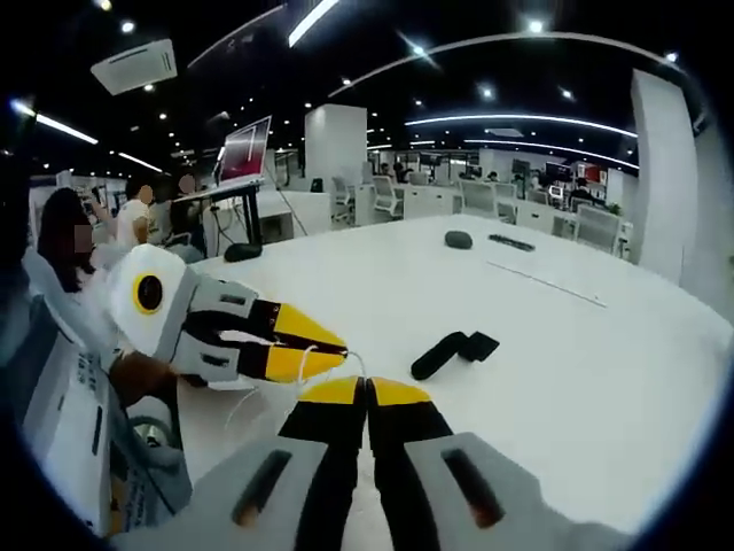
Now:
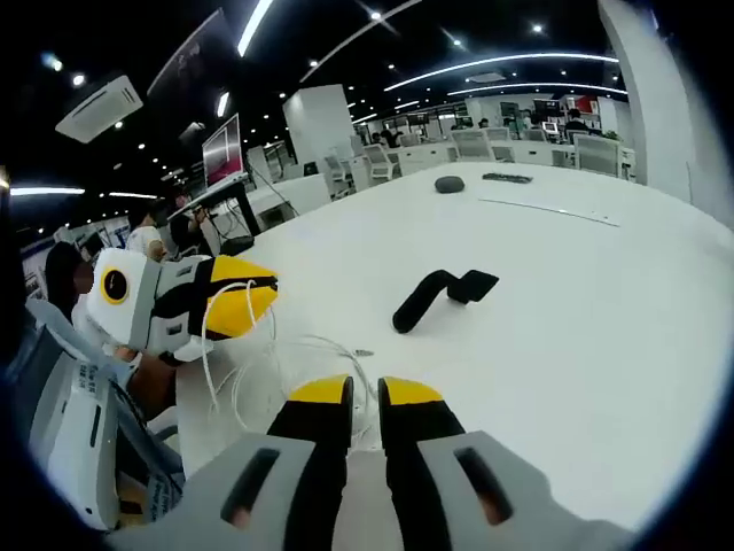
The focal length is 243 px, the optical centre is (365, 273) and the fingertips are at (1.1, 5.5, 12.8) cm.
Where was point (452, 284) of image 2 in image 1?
[464, 345]
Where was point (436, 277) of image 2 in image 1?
[453, 338]
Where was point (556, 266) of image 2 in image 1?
[549, 340]
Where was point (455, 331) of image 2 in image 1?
[463, 385]
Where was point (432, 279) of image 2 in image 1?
[450, 340]
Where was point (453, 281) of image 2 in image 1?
[465, 342]
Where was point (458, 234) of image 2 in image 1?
[465, 294]
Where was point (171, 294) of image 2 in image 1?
[210, 315]
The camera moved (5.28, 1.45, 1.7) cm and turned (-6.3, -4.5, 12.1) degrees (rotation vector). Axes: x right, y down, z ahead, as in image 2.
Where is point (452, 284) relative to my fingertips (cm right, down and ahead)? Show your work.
In image 1: (464, 345)
Lens distortion: too large to triangulate
Depth ≈ 21.1 cm
Right of the camera ≈ 7.9 cm
Down from the camera ≈ 1.0 cm
From the fingertips = (right, down, depth) - fingertips = (7.9, 1.0, 21.1) - (1.1, 5.5, 12.8) = (6.8, -4.5, 8.3) cm
Would closing now pinch that exact spot? no
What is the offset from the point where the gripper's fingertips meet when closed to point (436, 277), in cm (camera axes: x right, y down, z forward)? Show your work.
In image 1: (453, 338)
Lens distortion: too large to triangulate
Depth ≈ 19.1 cm
Right of the camera ≈ 5.8 cm
Down from the camera ≈ 0.3 cm
From the fingertips = (right, down, depth) - fingertips = (5.8, 0.3, 19.1) - (1.1, 5.5, 12.8) = (4.7, -5.2, 6.3) cm
Would closing now pinch that exact spot? no
